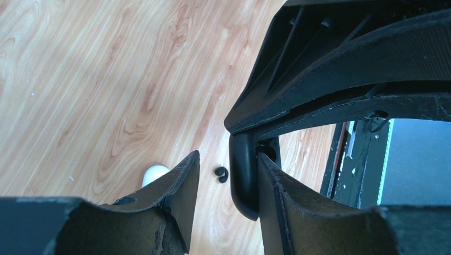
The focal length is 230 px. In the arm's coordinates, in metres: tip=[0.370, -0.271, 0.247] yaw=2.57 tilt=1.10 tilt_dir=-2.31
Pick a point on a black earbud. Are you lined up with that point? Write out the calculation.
Black earbud: at (221, 172)
Where the gripper would land if lowered vertically: (227, 156)
Gap right in the picture ≈ 0.064 m (measured in the arm's xy plane; from this camera angle, the point appears left of the landing spot)
Gap up in the picture ≈ -0.010 m
Picture right, in the arm's axes = (cos(yaw), sin(yaw)) = (cos(2.57), sin(2.57)) = (-0.841, 0.541)
Picture up, in the arm's axes = (-sin(yaw), cos(yaw)) = (-0.541, -0.841)
Move = gap right × picture right + gap up × picture up = 0.064 × (-0.841, 0.541) + (-0.010) × (-0.541, -0.841) = (-0.048, 0.043) m
Target = tip + move = (0.370, -0.271) + (-0.048, 0.043) = (0.322, -0.228) m
Length of the move = √((-0.048)² + 0.043²) = 0.064 m
Lined up (within 0.02 m)? 0.064 ≥ 0.02, so no
